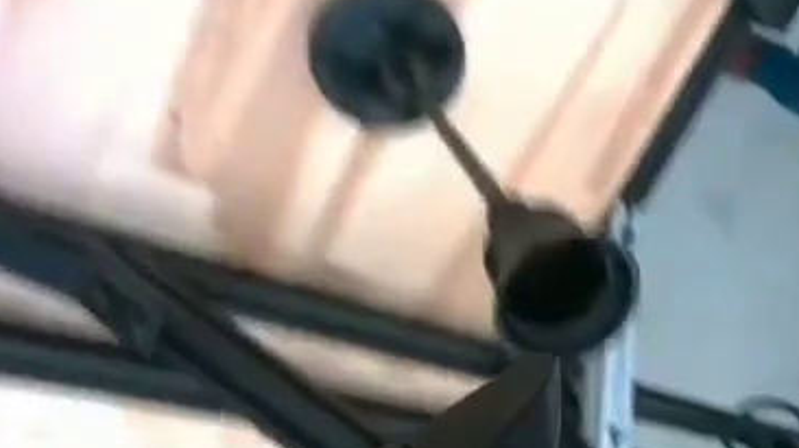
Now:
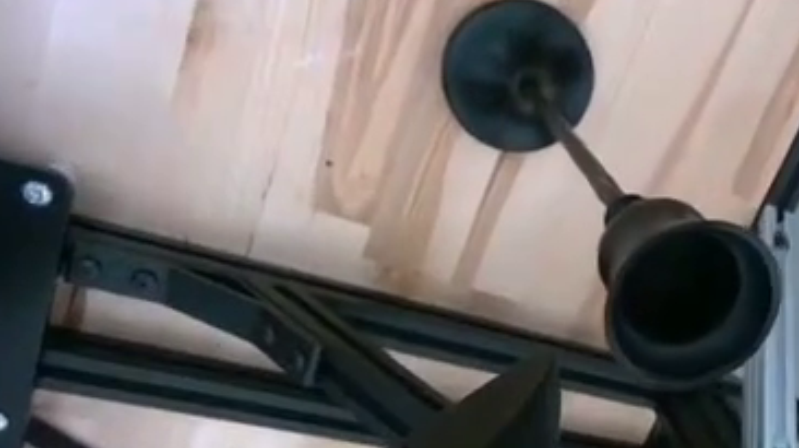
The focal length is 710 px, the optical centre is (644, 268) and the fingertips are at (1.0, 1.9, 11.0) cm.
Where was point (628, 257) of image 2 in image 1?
[517, 259]
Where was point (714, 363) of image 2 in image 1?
[575, 350]
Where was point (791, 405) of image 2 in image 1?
[628, 387]
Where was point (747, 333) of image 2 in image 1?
[606, 326]
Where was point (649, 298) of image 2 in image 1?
[528, 293]
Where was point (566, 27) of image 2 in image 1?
[442, 17]
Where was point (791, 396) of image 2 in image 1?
[628, 378]
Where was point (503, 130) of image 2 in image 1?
[371, 109]
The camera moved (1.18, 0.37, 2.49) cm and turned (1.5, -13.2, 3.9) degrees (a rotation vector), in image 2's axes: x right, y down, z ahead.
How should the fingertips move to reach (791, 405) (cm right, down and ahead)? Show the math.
Match in image 1: (628, 387)
Lens distortion: small
Without the rotation = (628, 387) rotated by (-1.5, 13.2, -3.9) degrees = (803, 404)
Disparity in x = 803 - 791 = 12 px
Pixels from centre = 803 - 644 = 159 px
Depth = (focal length * move right - pixels from centre * move ahead) / disparity = (710 * 1.18 - 159 * 2.49) / 12 = (837.8 - 395.91) / 12 = 441.89 / 12 = 36.8 cm
Right of the camera = (x - centre x) * depth / focal length = (791 - 644) * 36.8 / 710 = 7.6 cm
Down from the camera = (y - centre y) * depth / focal length = (405 - 268) * 36.8 / 710 = 7.1 cm
From the fingertips = (right, down, depth) - fingertips = (7.6, 7.1, 36.8) - (1.0, 1.9, 11.0) = (6.6, 5.2, 25.8) cm
Would the fingertips close on that exact spot? no
